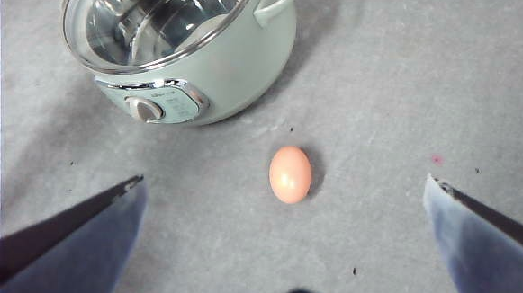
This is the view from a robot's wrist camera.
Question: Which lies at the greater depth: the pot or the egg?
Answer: The pot.

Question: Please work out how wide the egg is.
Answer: 44 mm.

